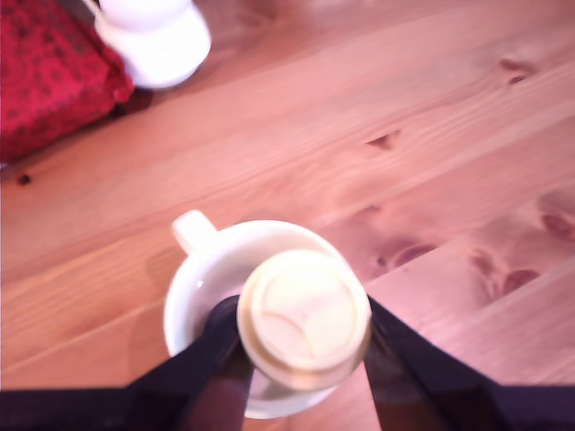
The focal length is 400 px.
For my depth test, please say which of the spot at pixel x=406, y=365 and the off-white coffee capsule at pixel x=305, y=316 is the farther object.
The off-white coffee capsule at pixel x=305, y=316
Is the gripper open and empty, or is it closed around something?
The gripper is closed around a round, cream-coloured object.
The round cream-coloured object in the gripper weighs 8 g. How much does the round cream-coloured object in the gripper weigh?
It weighs 8 g.
Tell me the distance between the camera and the spot at pixel x=194, y=287. A rough figure will do.
18 centimeters
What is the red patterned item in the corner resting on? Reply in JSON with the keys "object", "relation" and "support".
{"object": "red patterned item", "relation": "on", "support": "wooden table"}
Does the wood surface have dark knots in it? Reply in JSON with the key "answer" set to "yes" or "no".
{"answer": "yes"}
Does the spot at pixel x=556, y=131 appear closer to the camera than the spot at pixel x=305, y=205 in this picture?
No
How much farther from the viewer is the spot at pixel x=272, y=97 than the spot at pixel x=426, y=303? A rough figure will do.
6 centimeters
